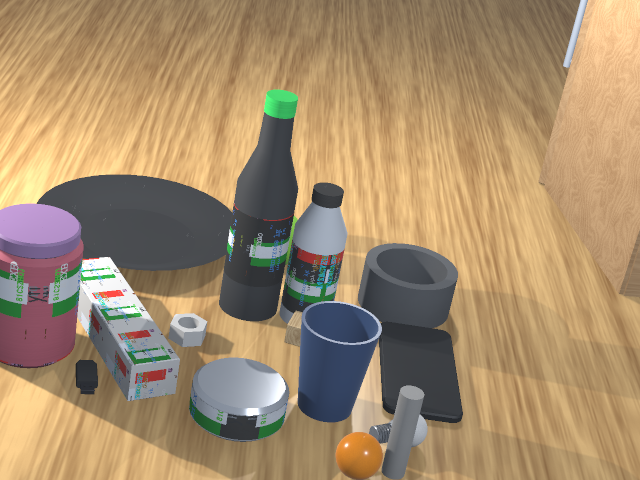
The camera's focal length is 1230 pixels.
Which is the more distant of point (526, 244) and point (180, 315)?
A. point (526, 244)
B. point (180, 315)
Answer:
A.
Which is the more distant of point (137, 240) and the can @ (238, 399)?
A. point (137, 240)
B. the can @ (238, 399)
Answer:
A.
How much is the distance from the can @ (238, 399) to point (32, 191)?
A. 47.7cm
B. 199.5cm
C. 97.5cm
Answer:
A.
Looking at this photo, what's the depth of the plug @ (86, 376)?
A. 210.8cm
B. 108.8cm
Answer:
B.
depth of the jar @ (38, 284)
A. 57.8cm
B. 105.4cm
Answer:
B.
Which has the larger depth value, the ball @ (359, 455) or point (68, 90)?
A. the ball @ (359, 455)
B. point (68, 90)
Answer:
B.
